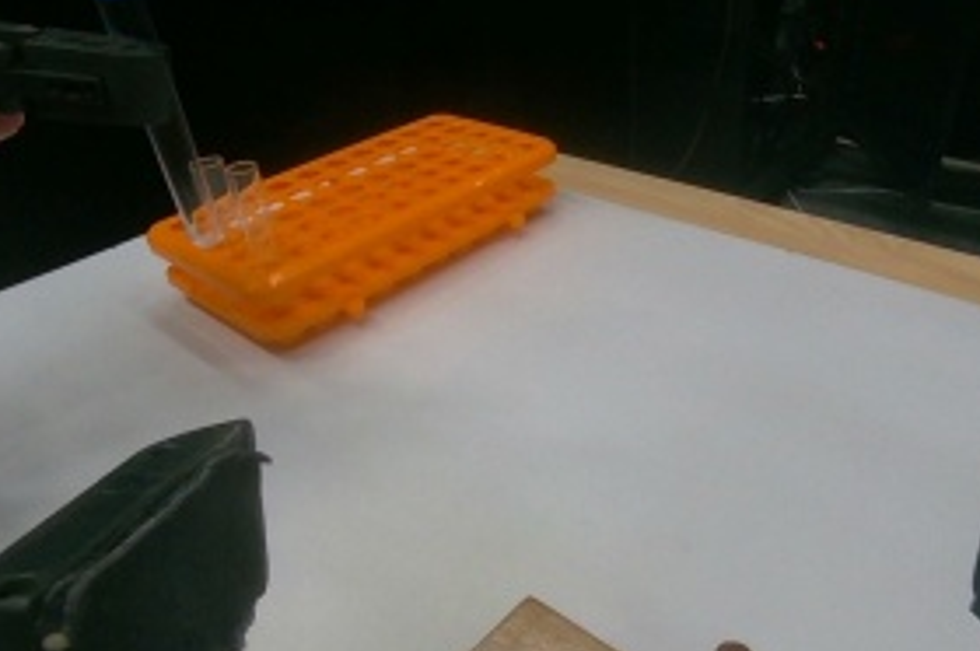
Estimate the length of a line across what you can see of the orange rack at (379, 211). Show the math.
Physical size ≈ 24.6 cm
Edge pixels: (189, 297), (553, 153)
Apparent size = sqrt((553 - 189)^2 + (297 - 153)^2) = 391 px
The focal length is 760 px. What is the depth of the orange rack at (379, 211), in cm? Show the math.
Distance from the camera = focal length * physical size / apparent size = 760 * 24.6 / 391 = 47.8 cm
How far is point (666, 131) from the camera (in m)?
1.59
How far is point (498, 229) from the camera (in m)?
0.51
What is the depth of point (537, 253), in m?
0.49
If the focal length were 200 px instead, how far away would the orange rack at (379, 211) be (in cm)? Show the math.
Distance from the camera = focal length * physical size / apparent size = 200 * 24.6 / 391 = 12.6 cm
